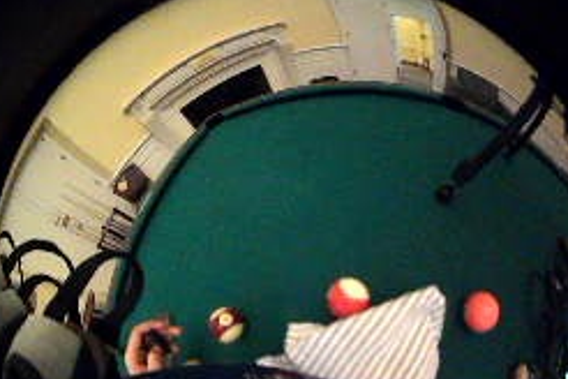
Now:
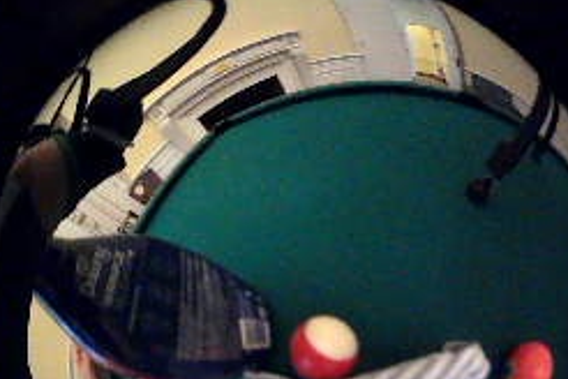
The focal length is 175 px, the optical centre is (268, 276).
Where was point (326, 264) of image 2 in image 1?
[337, 247]
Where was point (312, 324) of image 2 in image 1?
[340, 283]
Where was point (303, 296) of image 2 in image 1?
[324, 270]
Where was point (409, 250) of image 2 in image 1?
[393, 236]
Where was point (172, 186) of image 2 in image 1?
[169, 180]
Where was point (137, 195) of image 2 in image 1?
[121, 191]
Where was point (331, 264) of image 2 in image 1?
[341, 247]
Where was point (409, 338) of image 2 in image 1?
[397, 291]
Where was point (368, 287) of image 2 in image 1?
[367, 261]
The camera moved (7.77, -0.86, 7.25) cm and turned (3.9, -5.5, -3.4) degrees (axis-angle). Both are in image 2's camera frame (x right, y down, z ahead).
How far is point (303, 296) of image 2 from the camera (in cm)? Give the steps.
Match in image 1: (324, 270)
Lens distortion: small
Corrected for the turn = (324, 270) rotated by (-3.9, 5.5, 3.4) degrees = (343, 286)
Parallax in x = 343 - 303 = 40 px
Pixels from centre = 343 - 268 = 75 px
Depth = (focal length * move right - pixels from centre * move ahead) / parallax = (175 * 7.77 - 75 * 7.25) / 40 = (1359.75 - 543.75) / 40 = 816 / 40 = 20.4 cm
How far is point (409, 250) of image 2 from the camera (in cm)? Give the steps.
Match in image 1: (393, 236)
Lens distortion: too large to triangulate
Depth by eye: about 15.5 cm
